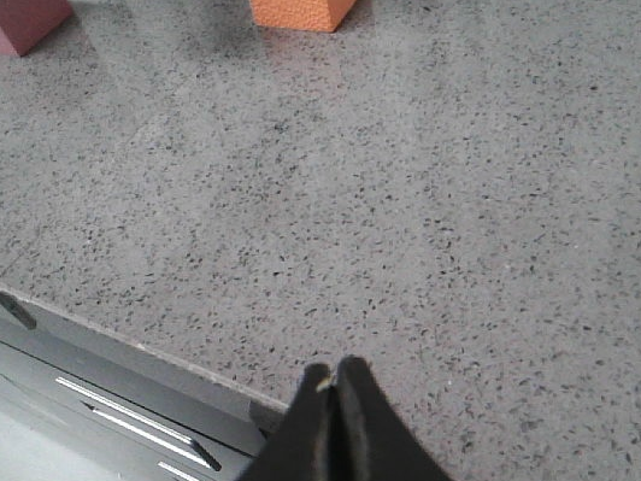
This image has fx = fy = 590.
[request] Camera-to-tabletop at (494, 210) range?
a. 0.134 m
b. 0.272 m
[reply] b
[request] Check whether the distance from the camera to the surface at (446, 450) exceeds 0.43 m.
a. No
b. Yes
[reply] a
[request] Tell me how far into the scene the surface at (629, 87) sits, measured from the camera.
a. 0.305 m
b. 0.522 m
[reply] a
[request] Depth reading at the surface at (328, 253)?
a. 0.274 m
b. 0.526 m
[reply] a
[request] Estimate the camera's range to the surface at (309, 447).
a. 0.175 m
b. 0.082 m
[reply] b
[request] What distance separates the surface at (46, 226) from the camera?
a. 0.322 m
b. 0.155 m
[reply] a
